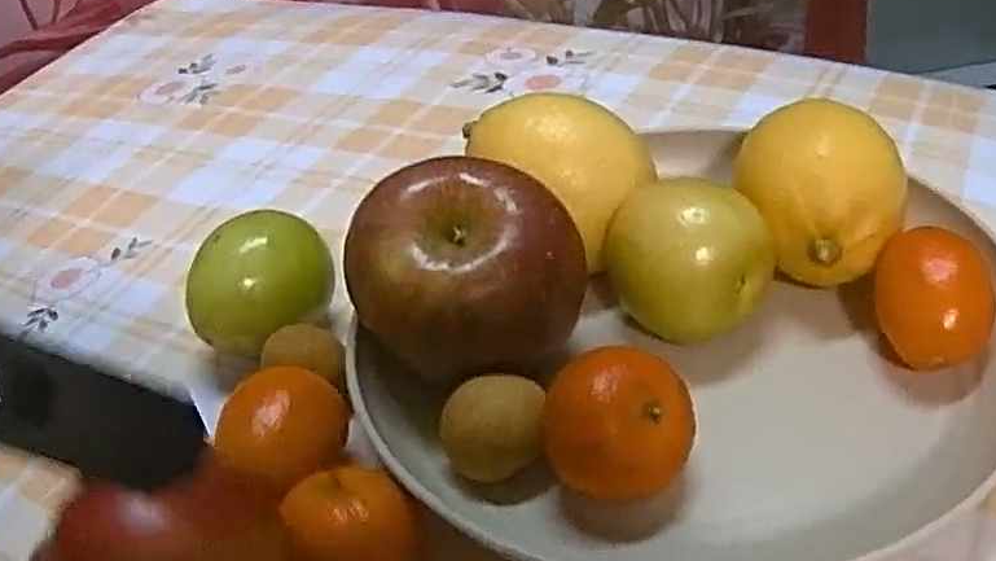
Going by the photo, to move the dark red apple located at x=466, y=268 to where the green apple located at x=262, y=281 is, would you go right or left?
Answer: left
I need the dark red apple located at x=466, y=268 at the beige plate located at x=868, y=508. Do I move it left or right in the picture?
Answer: right
Do you think the dark red apple located at x=466, y=268 is too wide for the gripper fingers if they open to 4 cm?
Answer: yes
On the screen, to get to the dark red apple located at x=466, y=268, which vertical direction does the beige plate located at x=868, y=508 need to take?
Answer: up
